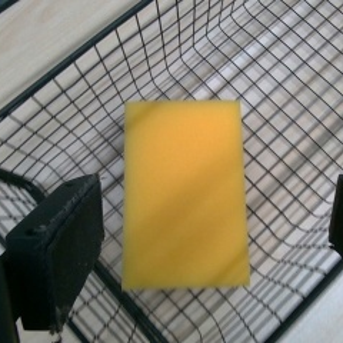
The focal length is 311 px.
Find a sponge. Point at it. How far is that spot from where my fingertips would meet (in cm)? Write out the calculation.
Where the fingertips would meet: at (216, 192), depth ≈ 11.4 cm
Sponge: at (183, 194), depth ≈ 17.3 cm
Ahead = object depth - fingertip depth = 17.3 - 11.4 = 5.9 cm
Right of the fingertips ≈ -1.3 cm
Down from the fingertips ≈ 0.6 cm
Straight-line distance = √(ahead² + right² + down²) = √(5.9² + (-1.3)² + 0.6²) = 6.1 cm
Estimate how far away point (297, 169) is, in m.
0.21
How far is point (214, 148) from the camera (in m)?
0.18
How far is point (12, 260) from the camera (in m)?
0.06
